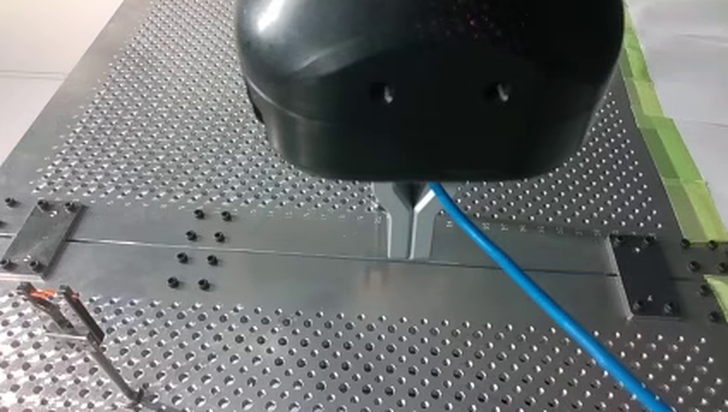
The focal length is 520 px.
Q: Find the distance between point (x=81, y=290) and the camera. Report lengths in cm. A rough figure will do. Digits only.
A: 51
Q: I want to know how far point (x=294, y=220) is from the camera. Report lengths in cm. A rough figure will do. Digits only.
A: 58
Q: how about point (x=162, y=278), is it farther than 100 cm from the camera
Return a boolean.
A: false
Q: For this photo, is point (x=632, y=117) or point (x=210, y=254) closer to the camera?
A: point (x=210, y=254)
